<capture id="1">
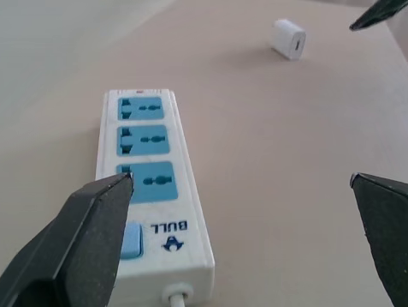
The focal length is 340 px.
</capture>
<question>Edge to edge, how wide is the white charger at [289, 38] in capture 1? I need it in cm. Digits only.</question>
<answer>4.4</answer>
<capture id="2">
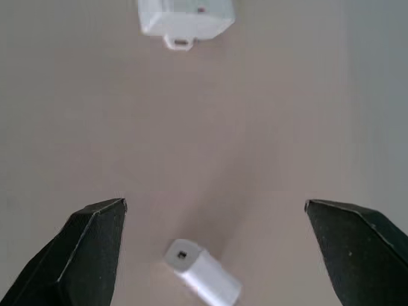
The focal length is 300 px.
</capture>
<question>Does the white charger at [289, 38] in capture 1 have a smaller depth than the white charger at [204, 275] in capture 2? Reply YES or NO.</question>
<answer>NO</answer>
